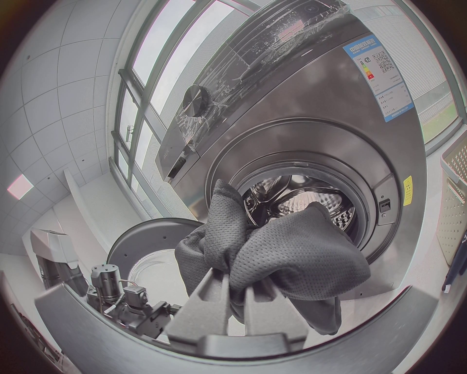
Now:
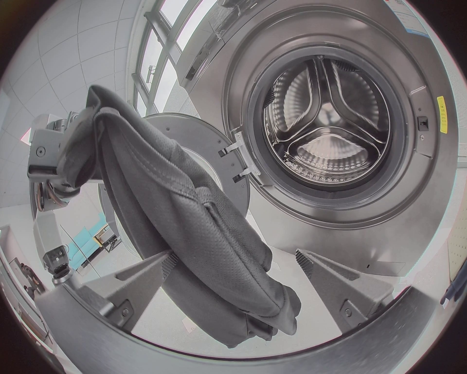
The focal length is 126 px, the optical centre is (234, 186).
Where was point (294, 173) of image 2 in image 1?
hidden
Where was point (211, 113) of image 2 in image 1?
[198, 208]
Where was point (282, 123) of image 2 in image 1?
[261, 189]
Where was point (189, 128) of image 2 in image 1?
[184, 233]
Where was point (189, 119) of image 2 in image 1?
[182, 225]
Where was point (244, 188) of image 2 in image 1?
hidden
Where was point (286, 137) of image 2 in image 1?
[267, 198]
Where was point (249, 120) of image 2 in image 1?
hidden
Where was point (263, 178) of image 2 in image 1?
hidden
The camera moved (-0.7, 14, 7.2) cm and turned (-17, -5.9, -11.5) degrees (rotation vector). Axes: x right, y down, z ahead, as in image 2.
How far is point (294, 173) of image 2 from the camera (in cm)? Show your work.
In image 1: hidden, so can't triangulate
Estimated depth ≈ 34.7 cm
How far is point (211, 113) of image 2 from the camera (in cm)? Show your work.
In image 1: (198, 208)
Lens distortion: too large to triangulate
Estimated depth ≈ 32.9 cm
